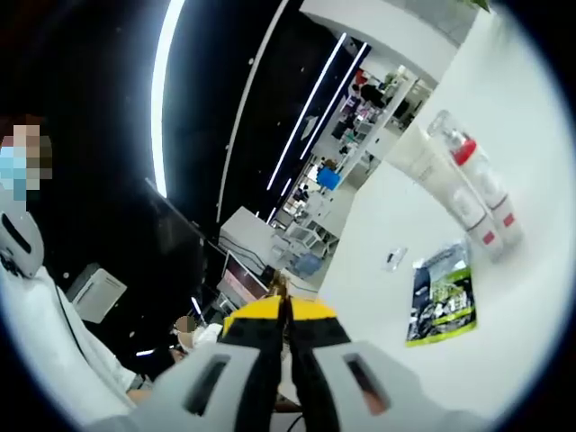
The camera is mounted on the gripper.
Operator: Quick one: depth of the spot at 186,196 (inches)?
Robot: Roughly 120.0 inches.
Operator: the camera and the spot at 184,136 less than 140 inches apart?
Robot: Yes.
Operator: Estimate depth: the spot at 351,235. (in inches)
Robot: Roughly 30.6 inches.
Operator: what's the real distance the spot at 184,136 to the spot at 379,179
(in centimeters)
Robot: Roughly 238.4 centimeters.
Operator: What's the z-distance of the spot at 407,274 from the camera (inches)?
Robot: Roughly 11.4 inches.
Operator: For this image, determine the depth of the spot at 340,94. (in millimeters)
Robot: Roughly 4755 millimeters.
